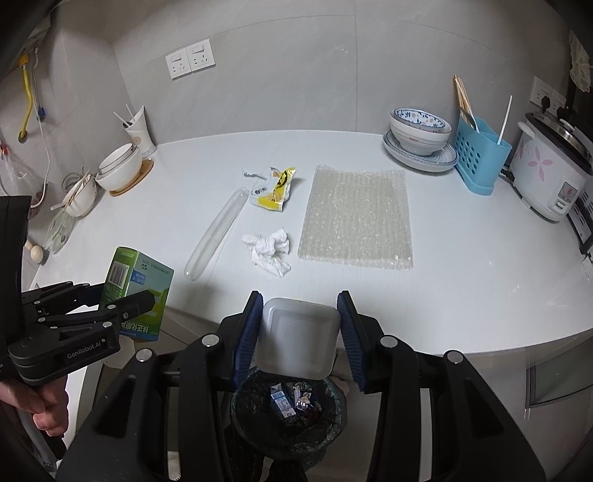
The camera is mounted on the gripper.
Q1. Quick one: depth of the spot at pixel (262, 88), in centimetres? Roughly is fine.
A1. 51 cm

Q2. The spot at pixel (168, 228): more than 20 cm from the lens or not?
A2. yes

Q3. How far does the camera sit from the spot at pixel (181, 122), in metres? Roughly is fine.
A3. 0.62 m

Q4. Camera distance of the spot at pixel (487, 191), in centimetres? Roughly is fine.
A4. 38 cm

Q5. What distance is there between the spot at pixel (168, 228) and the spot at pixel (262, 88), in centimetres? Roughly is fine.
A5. 43 cm

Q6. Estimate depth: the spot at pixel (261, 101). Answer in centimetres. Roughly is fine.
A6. 54 cm

